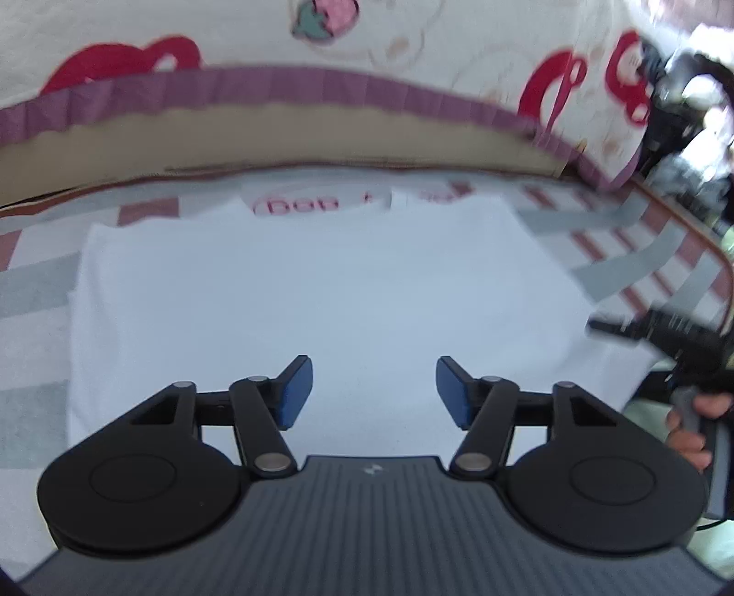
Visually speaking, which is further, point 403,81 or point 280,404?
point 403,81

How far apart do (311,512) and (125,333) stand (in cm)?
25.0

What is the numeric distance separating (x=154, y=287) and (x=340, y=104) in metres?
0.29

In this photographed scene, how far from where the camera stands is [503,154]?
0.57 metres

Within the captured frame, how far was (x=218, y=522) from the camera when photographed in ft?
0.14

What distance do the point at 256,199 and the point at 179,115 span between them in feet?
0.46

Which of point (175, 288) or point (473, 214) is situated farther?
point (473, 214)

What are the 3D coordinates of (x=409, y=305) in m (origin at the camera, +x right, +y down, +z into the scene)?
(0.035, 0.014, 0.328)

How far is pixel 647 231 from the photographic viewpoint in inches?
25.44

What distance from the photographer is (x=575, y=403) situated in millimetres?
83

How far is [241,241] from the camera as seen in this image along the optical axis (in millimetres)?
318

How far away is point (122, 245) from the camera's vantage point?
261mm

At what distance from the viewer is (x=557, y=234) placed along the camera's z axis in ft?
1.81

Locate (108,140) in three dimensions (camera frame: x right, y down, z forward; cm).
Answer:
(-28.1, -16.0, 25.5)

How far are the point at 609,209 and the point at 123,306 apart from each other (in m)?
0.93

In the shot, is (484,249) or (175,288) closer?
(175,288)

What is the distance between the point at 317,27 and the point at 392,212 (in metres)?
0.24

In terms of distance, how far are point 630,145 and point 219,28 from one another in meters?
0.91

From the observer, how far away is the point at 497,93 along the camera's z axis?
44.4cm

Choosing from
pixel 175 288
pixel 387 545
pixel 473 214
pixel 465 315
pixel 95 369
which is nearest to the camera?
pixel 387 545

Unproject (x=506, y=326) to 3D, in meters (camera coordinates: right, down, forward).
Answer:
(0.136, 0.036, 0.332)

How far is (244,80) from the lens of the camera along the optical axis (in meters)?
0.29

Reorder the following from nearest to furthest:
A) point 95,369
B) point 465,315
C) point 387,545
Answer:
point 387,545 → point 95,369 → point 465,315
